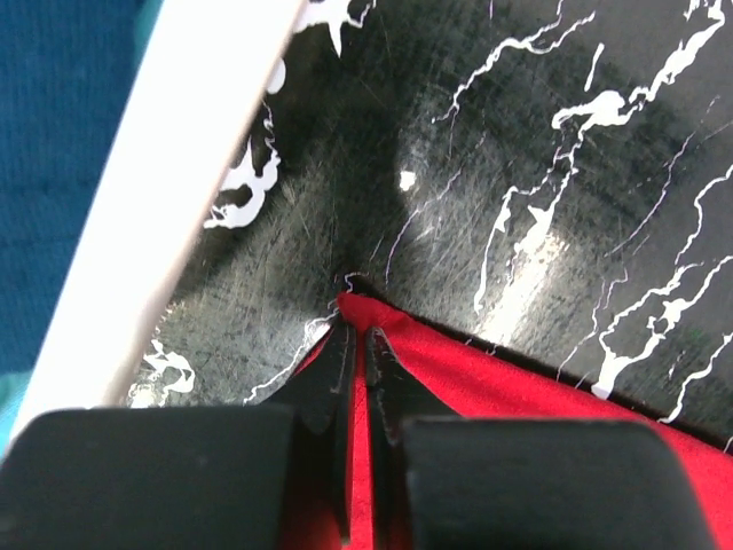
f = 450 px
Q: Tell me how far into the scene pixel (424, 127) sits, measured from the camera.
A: 125 millimeters
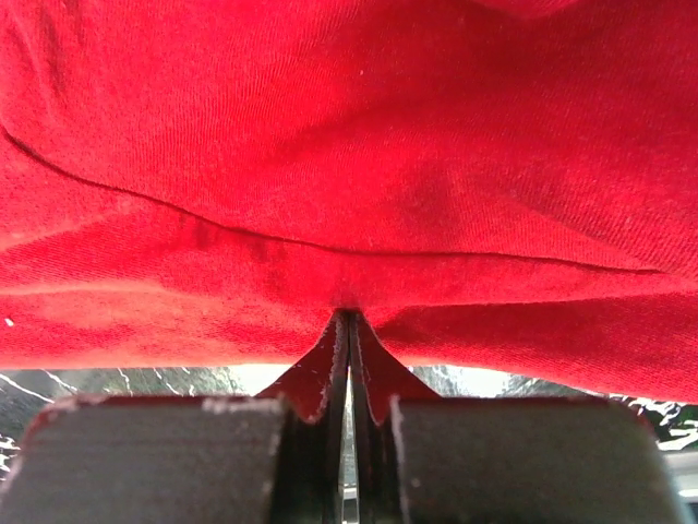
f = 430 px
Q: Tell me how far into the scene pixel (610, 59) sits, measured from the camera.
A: 86 millimeters
